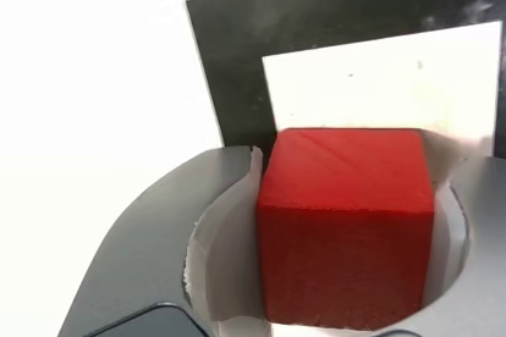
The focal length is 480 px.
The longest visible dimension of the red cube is 2.1 in.
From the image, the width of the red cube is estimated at 1.5 in.
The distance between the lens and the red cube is 4.1 in.
